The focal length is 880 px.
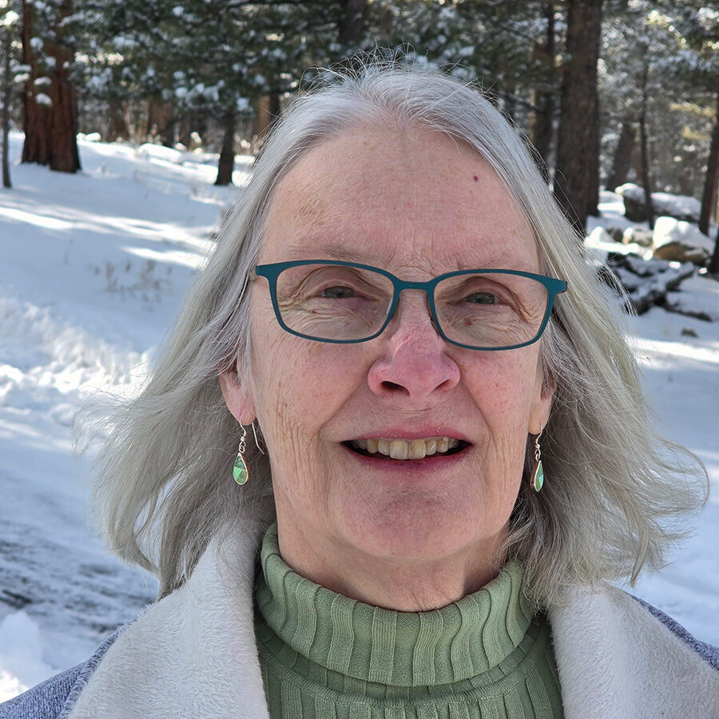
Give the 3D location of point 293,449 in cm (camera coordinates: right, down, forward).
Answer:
(-12, 16, 158)

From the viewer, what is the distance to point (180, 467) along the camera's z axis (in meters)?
2.04

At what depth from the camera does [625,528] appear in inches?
78.7

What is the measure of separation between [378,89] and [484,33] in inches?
363

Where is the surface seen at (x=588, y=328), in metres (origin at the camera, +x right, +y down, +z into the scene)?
(0.48, -0.06, 1.85)

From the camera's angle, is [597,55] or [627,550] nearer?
[627,550]

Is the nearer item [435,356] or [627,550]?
[435,356]

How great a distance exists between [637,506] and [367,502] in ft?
2.54

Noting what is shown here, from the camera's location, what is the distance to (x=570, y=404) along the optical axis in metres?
1.91

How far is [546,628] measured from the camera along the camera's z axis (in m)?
1.83

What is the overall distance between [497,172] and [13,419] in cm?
439

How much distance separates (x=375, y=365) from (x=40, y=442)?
399cm

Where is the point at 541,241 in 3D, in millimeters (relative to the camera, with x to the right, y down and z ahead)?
(347, -225, 1685)

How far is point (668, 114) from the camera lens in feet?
91.4

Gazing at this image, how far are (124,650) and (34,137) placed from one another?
14229mm

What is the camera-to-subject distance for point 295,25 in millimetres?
10375

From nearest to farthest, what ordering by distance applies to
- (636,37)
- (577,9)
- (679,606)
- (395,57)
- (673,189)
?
(395,57) → (679,606) → (577,9) → (636,37) → (673,189)

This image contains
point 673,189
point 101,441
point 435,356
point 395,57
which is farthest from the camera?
point 673,189

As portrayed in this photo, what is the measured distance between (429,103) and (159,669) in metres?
1.16

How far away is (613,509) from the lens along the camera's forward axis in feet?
6.54

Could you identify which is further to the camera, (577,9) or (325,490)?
(577,9)

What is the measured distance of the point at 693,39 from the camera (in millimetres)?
11586

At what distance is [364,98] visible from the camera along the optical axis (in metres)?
1.78
